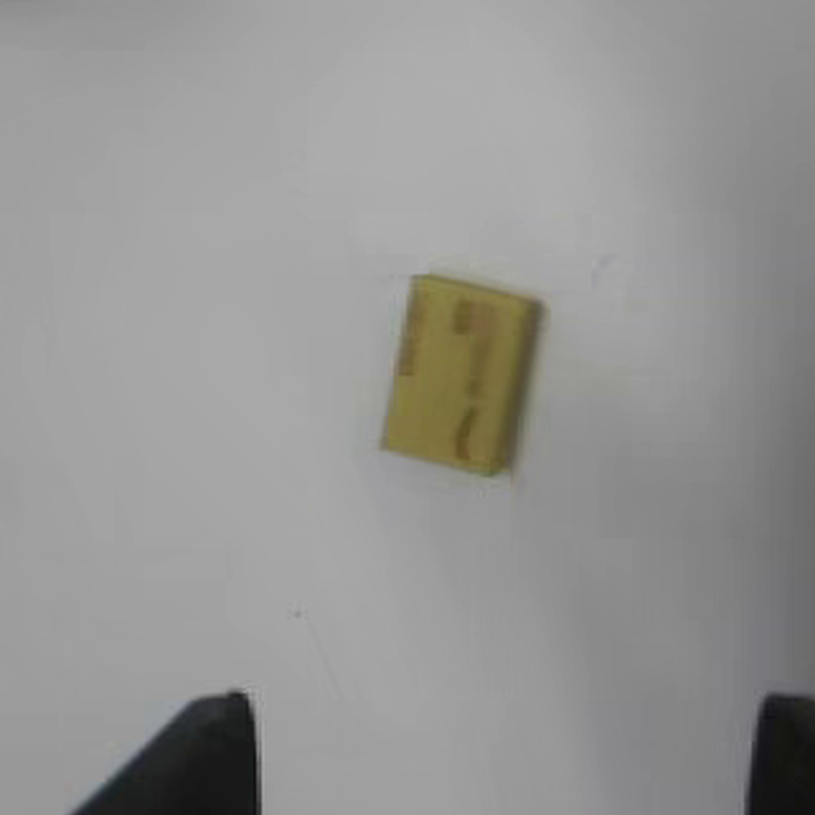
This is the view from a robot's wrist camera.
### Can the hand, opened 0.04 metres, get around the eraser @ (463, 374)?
Yes

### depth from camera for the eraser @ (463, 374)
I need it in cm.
21.3 centimetres

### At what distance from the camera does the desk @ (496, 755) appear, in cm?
23.0 centimetres

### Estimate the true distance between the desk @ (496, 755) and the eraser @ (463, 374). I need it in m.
0.071 metres

